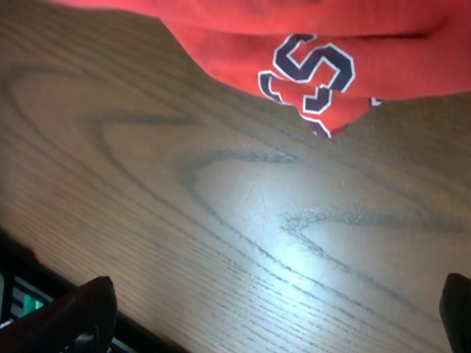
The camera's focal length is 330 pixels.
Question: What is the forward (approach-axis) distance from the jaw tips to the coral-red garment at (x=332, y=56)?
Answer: 12.0 cm

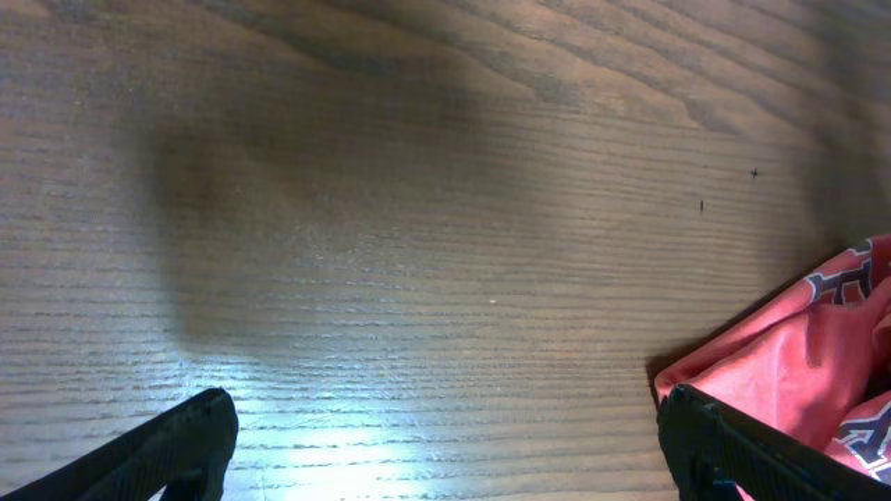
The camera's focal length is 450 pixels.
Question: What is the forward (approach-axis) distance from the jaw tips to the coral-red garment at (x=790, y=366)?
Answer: 10.0 cm

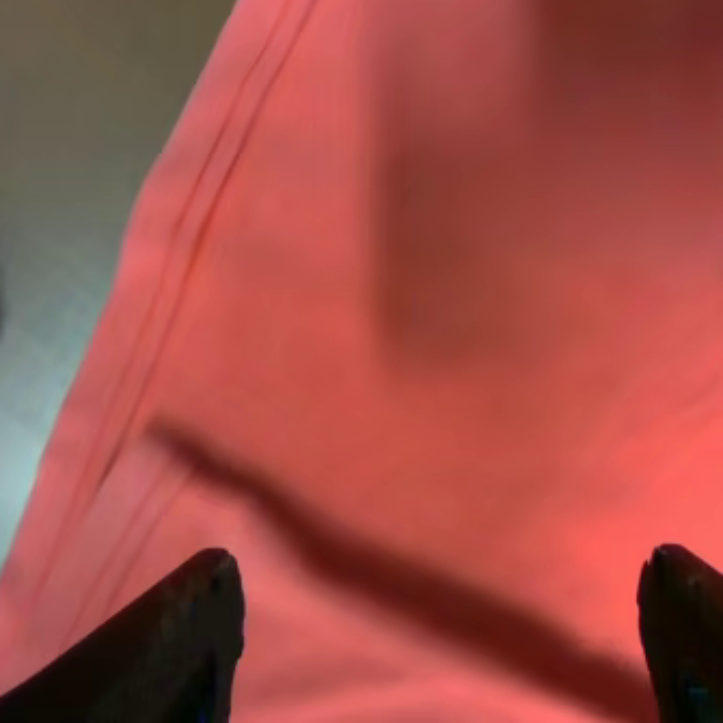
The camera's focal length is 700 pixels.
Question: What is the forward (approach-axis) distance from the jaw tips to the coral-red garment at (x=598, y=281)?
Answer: 12.8 cm

